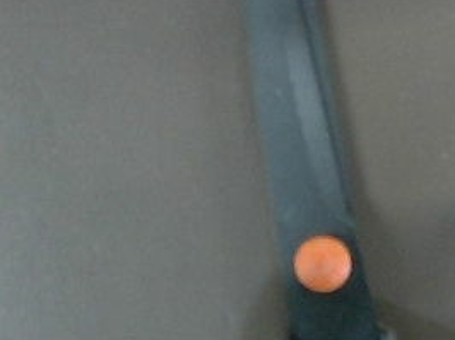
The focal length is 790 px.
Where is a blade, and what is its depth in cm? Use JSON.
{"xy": [336, 332], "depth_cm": 14.8}
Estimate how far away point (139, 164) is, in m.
0.148
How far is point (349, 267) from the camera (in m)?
0.145
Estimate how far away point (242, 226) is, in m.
0.150
